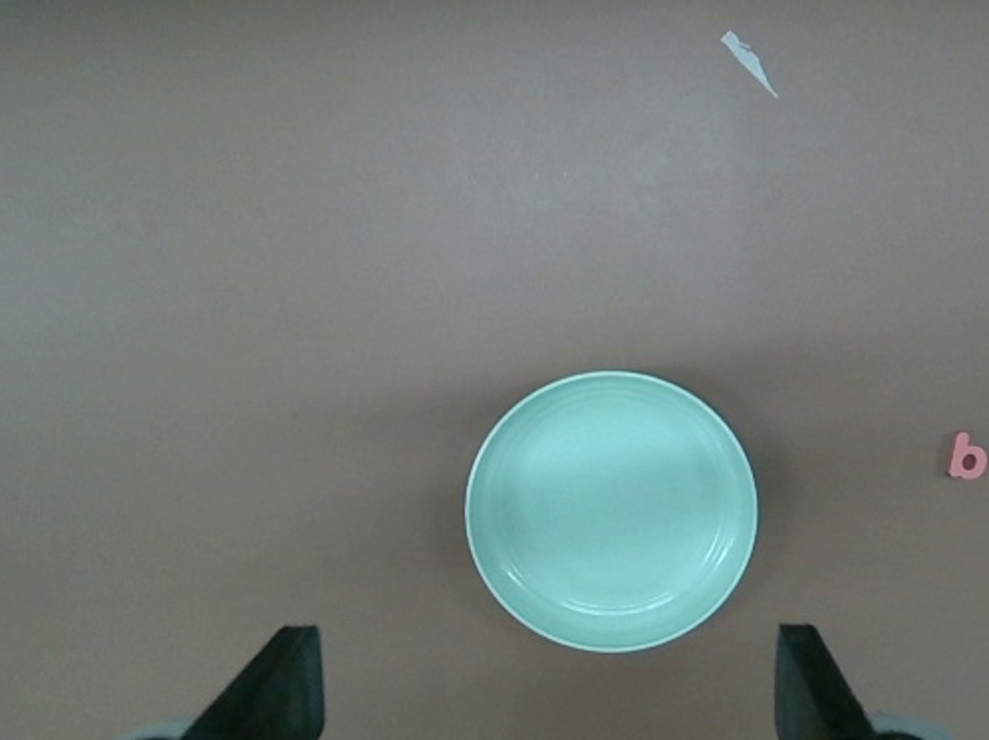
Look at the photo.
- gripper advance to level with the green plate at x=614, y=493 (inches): 14.6
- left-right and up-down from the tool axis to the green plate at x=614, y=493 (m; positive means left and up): [-0.020, -0.070]
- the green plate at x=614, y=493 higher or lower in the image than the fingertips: higher
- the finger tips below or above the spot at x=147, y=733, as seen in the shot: above
